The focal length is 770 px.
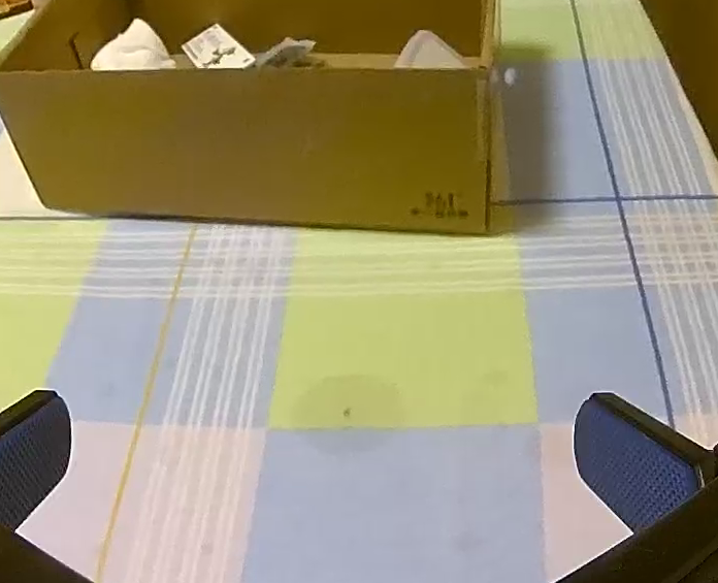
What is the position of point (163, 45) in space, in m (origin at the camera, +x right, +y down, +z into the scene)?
(-0.162, -0.202, 0.603)

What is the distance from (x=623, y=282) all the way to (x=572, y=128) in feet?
0.504

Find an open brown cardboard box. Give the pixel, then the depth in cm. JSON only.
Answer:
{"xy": [264, 140], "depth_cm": 46.3}

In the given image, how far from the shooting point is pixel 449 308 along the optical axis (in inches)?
18.32

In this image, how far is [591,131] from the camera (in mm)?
557

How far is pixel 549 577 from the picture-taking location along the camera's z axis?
0.347m

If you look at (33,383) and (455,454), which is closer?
(455,454)

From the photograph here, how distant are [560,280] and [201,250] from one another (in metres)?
0.238

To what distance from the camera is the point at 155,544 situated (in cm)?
37.6

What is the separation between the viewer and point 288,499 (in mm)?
390

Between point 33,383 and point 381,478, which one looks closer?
point 381,478

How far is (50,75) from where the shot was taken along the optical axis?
1.473 ft

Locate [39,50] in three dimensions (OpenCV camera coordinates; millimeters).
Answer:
(-235, -174, 514)

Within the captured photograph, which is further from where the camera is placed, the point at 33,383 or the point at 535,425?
the point at 33,383

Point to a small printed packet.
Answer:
(218, 50)

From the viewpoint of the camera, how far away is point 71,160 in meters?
0.507

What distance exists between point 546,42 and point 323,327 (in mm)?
350

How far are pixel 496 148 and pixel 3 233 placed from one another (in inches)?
14.89

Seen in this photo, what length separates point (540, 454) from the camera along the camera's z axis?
39.2cm
